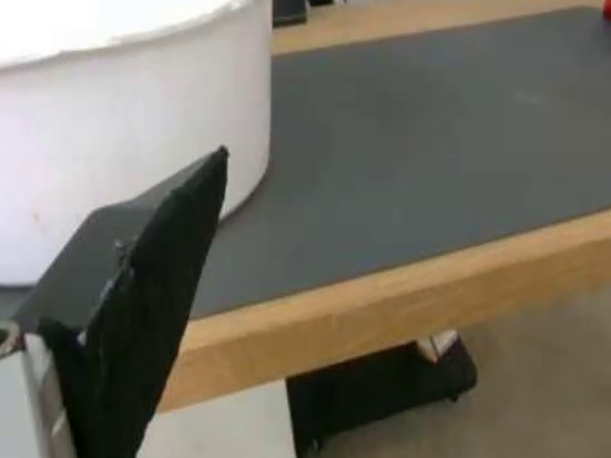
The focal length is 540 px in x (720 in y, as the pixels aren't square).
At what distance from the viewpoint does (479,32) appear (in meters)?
0.589

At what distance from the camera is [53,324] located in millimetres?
83

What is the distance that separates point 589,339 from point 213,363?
1.382m

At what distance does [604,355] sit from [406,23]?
3.307ft

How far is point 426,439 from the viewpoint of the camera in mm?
1225

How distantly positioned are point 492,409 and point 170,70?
1179 millimetres

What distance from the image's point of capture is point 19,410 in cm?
7.2

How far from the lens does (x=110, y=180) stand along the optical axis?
262 millimetres

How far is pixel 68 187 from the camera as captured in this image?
258mm

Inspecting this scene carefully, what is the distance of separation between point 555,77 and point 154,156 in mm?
338

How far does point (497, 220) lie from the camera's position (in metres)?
0.280

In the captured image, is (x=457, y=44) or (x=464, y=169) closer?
(x=464, y=169)

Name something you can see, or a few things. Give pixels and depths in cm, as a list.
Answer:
- bowl [70,115]: 24.4 cm

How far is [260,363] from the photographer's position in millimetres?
251

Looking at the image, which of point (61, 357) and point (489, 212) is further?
point (489, 212)

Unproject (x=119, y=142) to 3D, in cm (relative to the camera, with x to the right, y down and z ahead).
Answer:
(-8.2, -3.0, 25.6)

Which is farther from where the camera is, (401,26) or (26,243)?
(401,26)

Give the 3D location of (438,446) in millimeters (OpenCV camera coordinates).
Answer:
(300, 365, 1202)
